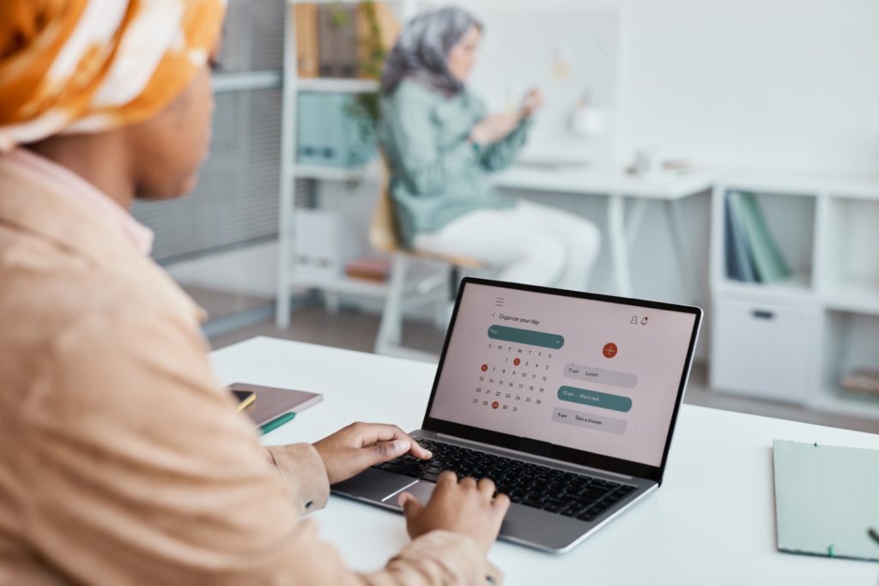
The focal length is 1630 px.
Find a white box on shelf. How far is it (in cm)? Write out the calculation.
Location: (764, 349)
Edge pixels: (714, 325), (816, 373)
Span in the image = sqrt((816 - 714)**2 + (373 - 325)**2) = 113 px
Physical span ~ 29.9 cm
Depth = focal length * physical span / span in the image = 1630 * 29.9 / 113 = 431.3 cm
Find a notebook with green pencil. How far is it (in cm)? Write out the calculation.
Location: (275, 401)
Edge pixels: (231, 389), (323, 400)
Span in the image = sqrt((323 - 231)**2 + (400 - 389)**2) = 93 px
Physical span ~ 13.5 cm
Depth = focal length * physical span / span in the image = 1630 * 13.5 / 93 = 236.6 cm
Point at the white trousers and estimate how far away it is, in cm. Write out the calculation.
Location: (523, 244)
Edge pixels: (417, 234), (597, 252)
Span in the image = sqrt((597 - 417)**2 + (252 - 234)**2) = 181 px
Physical span ~ 47.4 cm
Depth = focal length * physical span / span in the image = 1630 * 47.4 / 181 = 426.9 cm
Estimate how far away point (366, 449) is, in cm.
218.6
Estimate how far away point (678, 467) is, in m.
2.22
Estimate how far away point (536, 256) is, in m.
4.17
